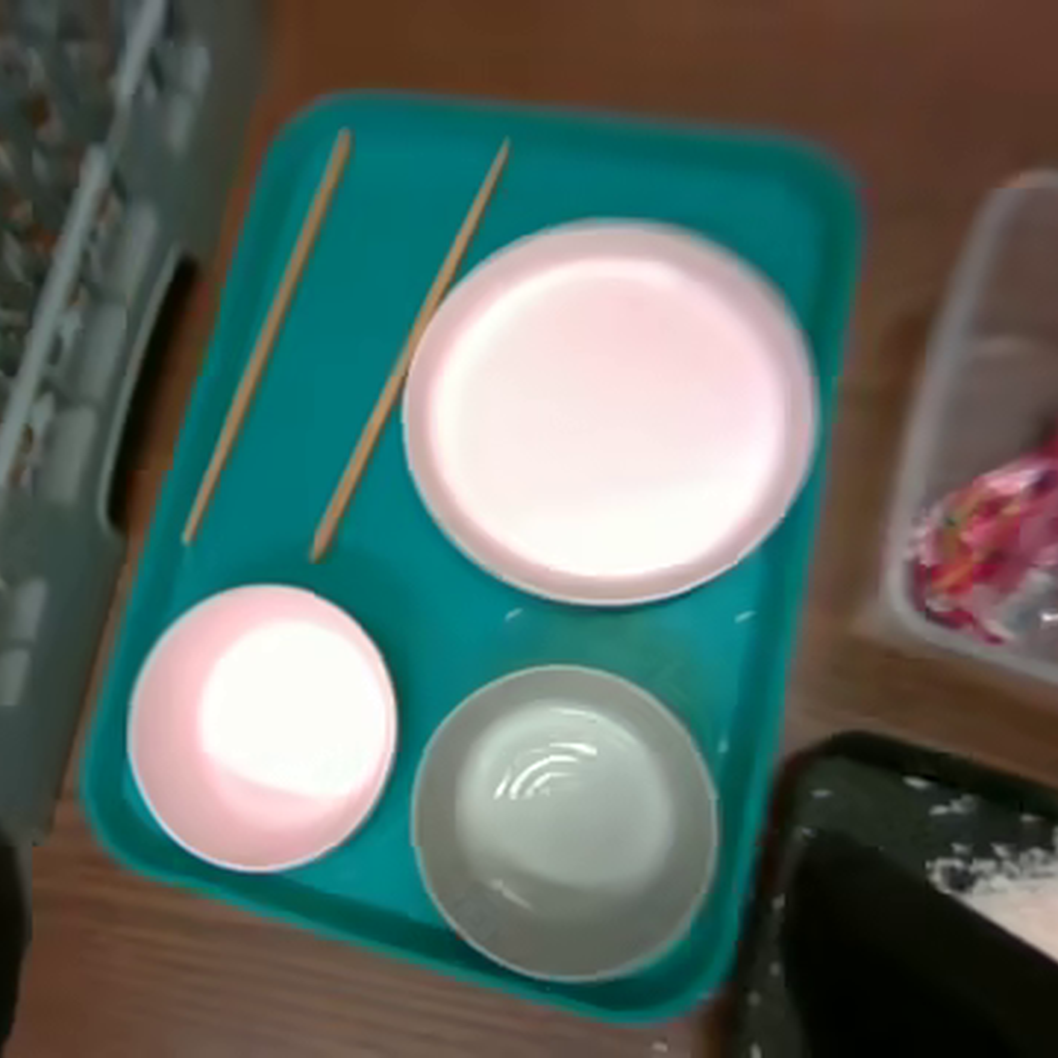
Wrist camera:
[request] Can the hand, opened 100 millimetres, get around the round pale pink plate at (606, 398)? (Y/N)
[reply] N
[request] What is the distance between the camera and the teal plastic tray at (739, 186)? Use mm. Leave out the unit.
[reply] 480
